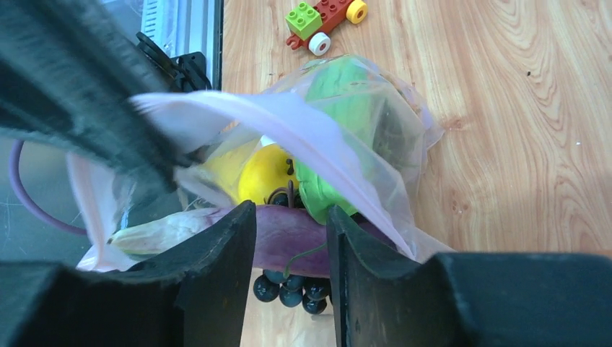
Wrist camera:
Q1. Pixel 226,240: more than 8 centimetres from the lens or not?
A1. yep

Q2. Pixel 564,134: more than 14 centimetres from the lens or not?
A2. yep

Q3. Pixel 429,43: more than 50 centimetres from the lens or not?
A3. nope

